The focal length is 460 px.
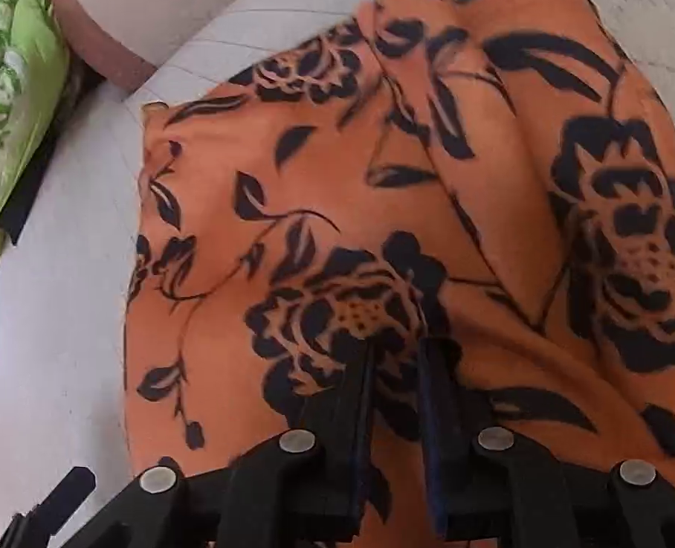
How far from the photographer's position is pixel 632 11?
12.6 centimetres

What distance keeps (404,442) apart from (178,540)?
0.064 m

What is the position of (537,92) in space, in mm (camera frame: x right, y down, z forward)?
(56, -51, 111)

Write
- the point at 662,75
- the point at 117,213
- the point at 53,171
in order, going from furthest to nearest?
the point at 53,171 > the point at 117,213 > the point at 662,75

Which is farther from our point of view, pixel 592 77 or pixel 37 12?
pixel 37 12

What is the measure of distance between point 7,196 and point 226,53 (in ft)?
1.533

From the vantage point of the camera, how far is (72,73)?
499 millimetres

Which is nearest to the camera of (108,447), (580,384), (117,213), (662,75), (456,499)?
(456,499)

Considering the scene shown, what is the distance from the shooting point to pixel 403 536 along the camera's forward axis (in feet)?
0.352

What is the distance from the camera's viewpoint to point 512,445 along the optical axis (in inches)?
2.80

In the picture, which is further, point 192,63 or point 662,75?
point 192,63

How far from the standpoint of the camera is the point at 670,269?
87 mm

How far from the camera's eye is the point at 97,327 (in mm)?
350

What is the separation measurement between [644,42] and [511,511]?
0.162 metres

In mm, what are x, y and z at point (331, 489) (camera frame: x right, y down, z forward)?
(-2, 37, 73)

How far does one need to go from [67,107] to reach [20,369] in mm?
375

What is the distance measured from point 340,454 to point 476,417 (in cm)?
2.7

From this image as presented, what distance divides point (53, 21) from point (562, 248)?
2.013ft

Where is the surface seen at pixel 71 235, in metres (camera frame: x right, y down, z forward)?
(-0.300, -0.034, 0.445)

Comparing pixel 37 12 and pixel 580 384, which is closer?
pixel 580 384

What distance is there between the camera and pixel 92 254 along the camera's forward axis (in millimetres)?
391

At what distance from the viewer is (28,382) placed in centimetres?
48.1

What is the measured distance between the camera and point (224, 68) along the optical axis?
31.5cm
